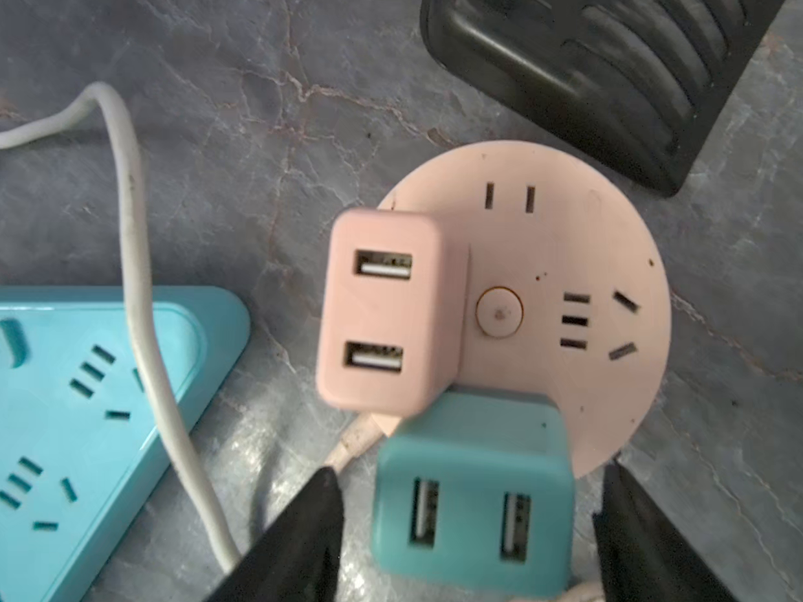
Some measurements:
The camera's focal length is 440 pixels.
Q: Figure out the three-component gripper-frame offset to the round pink socket at [576, 246]. Use inches. Roughly is fine.
A: 1 in to the right / 1 in up / 2 in forward
Q: Is the pink twin plug at [387, 314] beyond where the jaws end up after a 2 in advance along their pointing direction?
A: No
Q: In order to align with the pink twin plug at [387, 314], should the arm translate left or right?
A: Left
